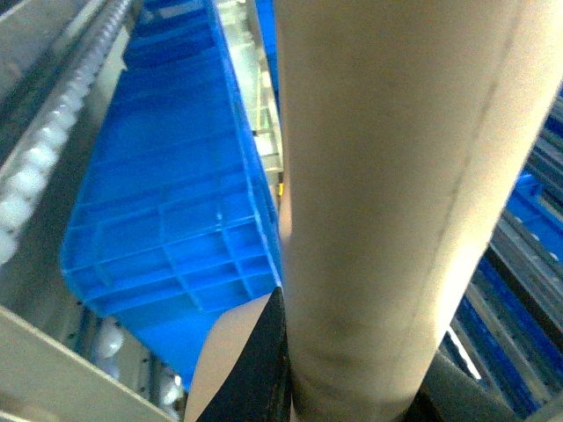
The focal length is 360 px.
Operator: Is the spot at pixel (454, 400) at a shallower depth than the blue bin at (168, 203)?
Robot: yes
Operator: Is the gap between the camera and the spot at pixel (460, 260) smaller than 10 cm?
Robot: yes
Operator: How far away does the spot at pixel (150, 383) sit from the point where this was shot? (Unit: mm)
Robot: 404 mm
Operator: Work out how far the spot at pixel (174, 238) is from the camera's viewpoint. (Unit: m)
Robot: 0.269 m
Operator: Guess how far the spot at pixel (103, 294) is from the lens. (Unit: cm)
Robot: 27.4 cm
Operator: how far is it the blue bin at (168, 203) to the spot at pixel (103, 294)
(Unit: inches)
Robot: 3.4 in
